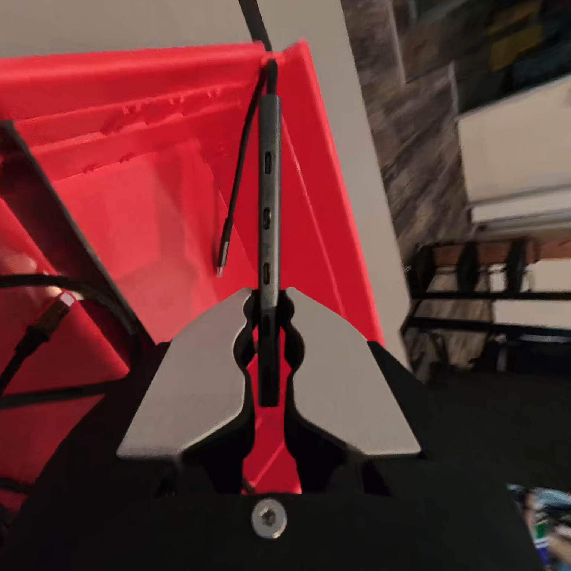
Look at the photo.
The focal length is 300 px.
What distance separates the spot at pixel column 44, row 176 from the camera (inches)?
3.7
depth from camera for the spot at pixel column 439, row 281
(in inches)
117.7
Find the depth of the spot at pixel column 186, row 458. (in inches)
2.4
Would you say the spot at pixel column 183, row 142 is behind the spot at pixel column 492, row 419, depth-wise, from the camera's view? True or false?
False.
Could you estimate how far the spot at pixel column 570, row 192 is from the camera (inches)?
122.2
Give the 3D distance separating the spot at pixel column 186, row 458 and the spot at pixel column 439, row 281. (in inches)
129.7
How far into the scene is the spot at pixel column 342, row 221, counting from the camera (inches)?
8.1
